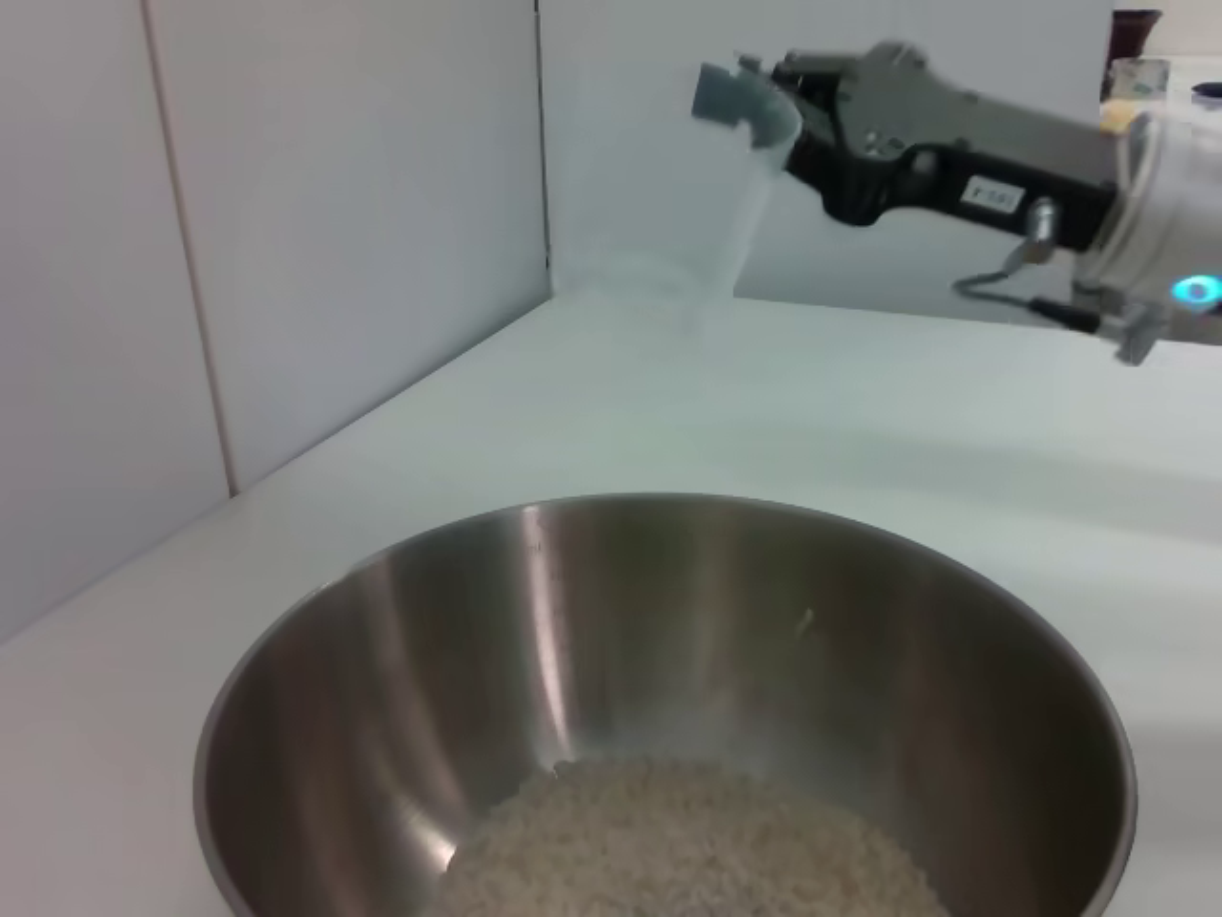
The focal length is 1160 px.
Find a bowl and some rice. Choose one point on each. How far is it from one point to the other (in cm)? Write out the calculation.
Bowl: at (799, 648), depth ≈ 38.4 cm
Rice: at (600, 839), depth ≈ 36.2 cm
Offset in the image plane ≈ 8.6 cm
Depth offset = 38.4 − 36.2 = 2.2 cm
Straight-line distance = √(offset in the image plane² + depth offset²) = √(8.6² + 2.2²) = 8.9 cm
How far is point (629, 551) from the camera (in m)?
0.399
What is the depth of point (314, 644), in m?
0.332
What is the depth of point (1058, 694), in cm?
29.8
